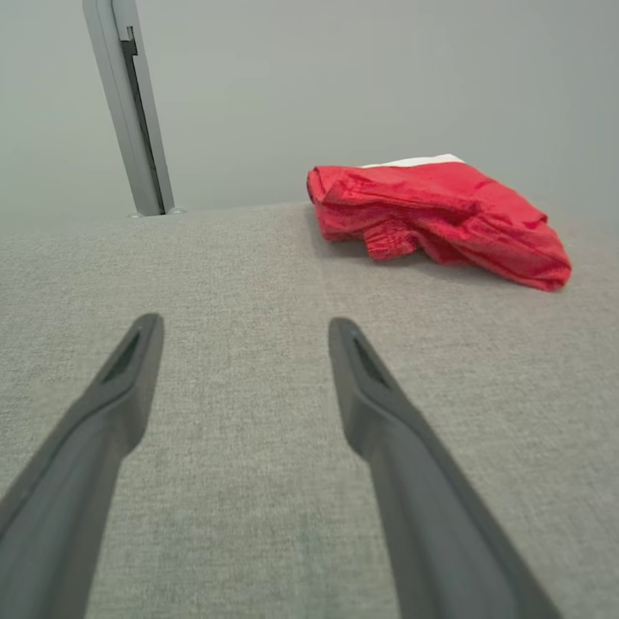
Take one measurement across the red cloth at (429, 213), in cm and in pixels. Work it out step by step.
Real size ≈ 15.6 cm
Opposite edges: (307, 191), (557, 236)
Apparent size = √((557 − 307)² + (236 − 191)²) = 254 px
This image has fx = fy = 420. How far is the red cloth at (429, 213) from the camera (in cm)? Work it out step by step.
Depth = focal length × real size / apparent size = 420 × 15.6 / 254 = 25.8 cm
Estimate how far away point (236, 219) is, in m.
0.368
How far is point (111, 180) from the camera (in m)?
0.645
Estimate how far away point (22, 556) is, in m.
0.053
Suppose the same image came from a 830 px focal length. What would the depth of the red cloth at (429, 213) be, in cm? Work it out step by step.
Depth = focal length × real size / apparent size = 830 × 15.6 / 254 = 51.0 cm
